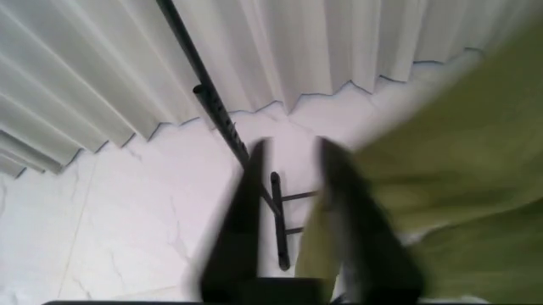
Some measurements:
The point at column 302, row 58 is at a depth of 124 centimeters.
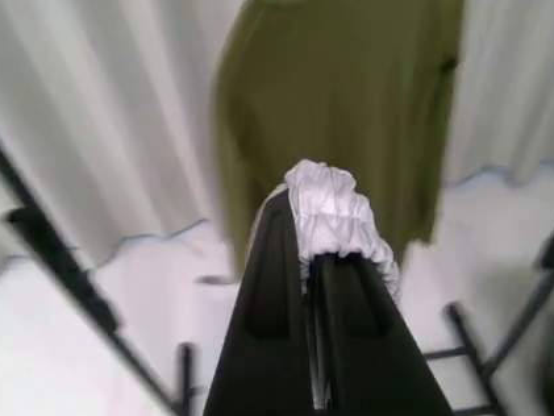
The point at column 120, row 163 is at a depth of 117 centimeters.
